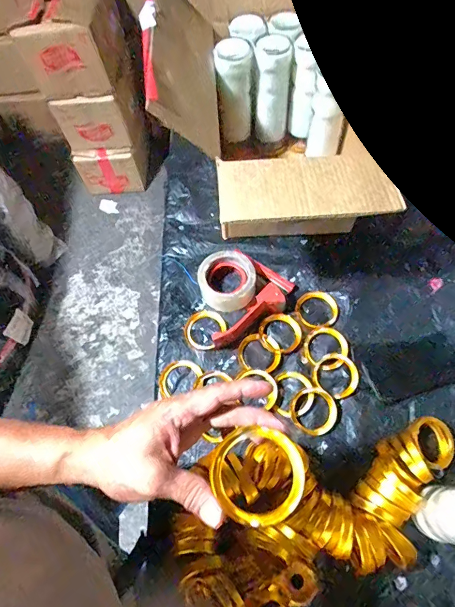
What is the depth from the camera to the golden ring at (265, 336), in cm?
66.7
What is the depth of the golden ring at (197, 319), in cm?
68.2
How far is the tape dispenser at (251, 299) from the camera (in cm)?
68.9
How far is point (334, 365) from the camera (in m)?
0.621
